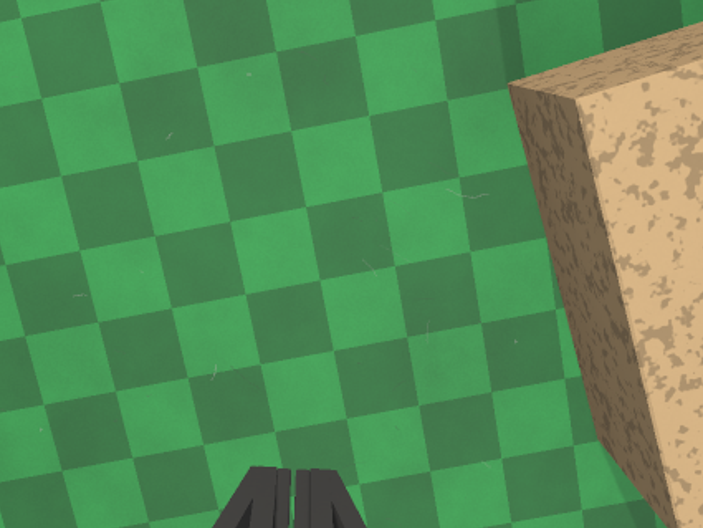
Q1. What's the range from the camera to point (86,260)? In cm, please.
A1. 31 centimeters.

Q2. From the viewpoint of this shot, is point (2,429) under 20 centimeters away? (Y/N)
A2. N.

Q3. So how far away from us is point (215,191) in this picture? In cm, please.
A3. 31 centimeters.

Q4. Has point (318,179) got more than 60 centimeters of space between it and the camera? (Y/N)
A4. N.

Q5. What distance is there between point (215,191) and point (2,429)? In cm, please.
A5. 12 centimeters.

